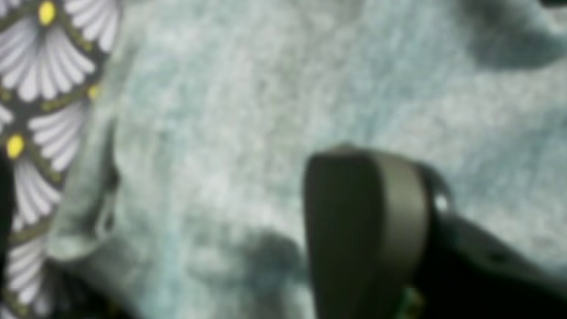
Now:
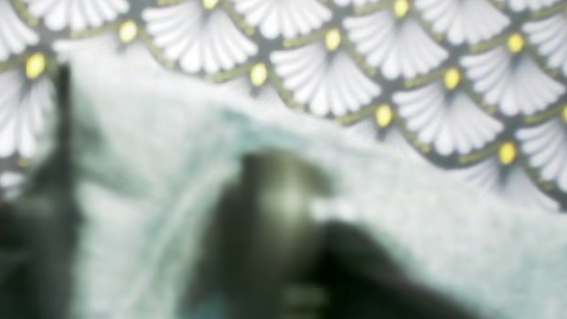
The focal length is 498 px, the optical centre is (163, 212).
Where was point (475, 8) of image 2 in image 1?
out of view
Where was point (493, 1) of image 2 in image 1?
out of view
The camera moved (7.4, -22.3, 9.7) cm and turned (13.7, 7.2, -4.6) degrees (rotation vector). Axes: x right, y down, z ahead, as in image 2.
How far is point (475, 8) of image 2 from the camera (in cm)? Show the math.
Match in image 1: out of view, so can't triangulate
Depth ≈ 15.5 cm
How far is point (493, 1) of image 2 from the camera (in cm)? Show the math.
Match in image 1: out of view, so can't triangulate
Depth ≈ 15.7 cm
